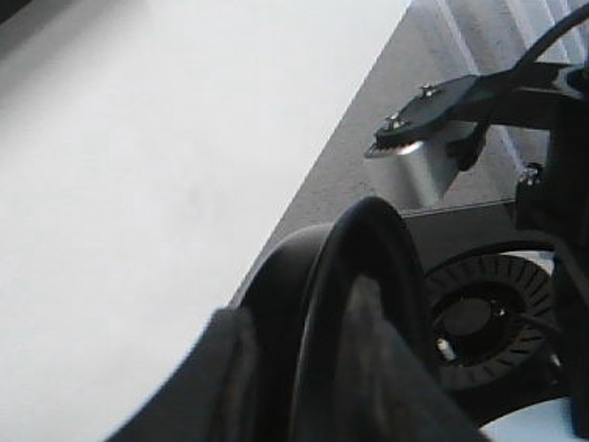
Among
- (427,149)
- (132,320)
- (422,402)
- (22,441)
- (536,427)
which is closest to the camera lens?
(422,402)

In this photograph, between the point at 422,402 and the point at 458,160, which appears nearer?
the point at 422,402

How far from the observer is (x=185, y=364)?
4.06 inches

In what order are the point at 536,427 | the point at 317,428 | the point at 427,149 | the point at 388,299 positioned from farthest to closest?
1. the point at 536,427
2. the point at 427,149
3. the point at 388,299
4. the point at 317,428

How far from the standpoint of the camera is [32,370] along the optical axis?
52.7 centimetres

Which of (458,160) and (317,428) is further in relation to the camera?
(458,160)

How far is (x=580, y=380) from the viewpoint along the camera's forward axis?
287mm

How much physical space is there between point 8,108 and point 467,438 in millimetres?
510

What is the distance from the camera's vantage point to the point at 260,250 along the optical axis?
0.732 metres

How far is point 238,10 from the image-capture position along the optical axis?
2.452ft

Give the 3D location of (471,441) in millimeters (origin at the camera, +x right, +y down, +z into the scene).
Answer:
(19, 24, 83)

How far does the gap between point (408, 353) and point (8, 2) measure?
44.0cm

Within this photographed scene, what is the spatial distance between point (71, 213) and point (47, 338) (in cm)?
9.1

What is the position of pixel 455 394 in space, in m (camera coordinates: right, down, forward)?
(0.091, 0.097, 0.434)

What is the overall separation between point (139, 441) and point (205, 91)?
0.633 metres

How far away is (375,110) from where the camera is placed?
862 millimetres

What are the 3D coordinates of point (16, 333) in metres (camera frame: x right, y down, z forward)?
(-0.185, 0.075, 0.520)

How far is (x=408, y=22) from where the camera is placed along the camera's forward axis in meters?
1.008

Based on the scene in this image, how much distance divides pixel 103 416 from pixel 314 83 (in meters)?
0.428

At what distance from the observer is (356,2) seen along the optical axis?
92.8cm

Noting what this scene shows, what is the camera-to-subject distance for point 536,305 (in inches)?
18.07

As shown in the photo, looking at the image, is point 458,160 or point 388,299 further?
point 458,160

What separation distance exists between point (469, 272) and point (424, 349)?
0.283 metres
